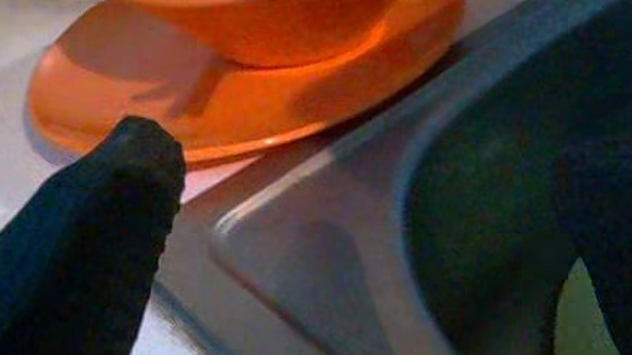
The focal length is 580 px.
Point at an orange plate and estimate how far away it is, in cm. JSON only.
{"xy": [122, 63], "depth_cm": 31.8}
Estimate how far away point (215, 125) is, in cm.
25.3
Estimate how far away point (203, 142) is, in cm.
22.5
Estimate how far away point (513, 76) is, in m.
0.283
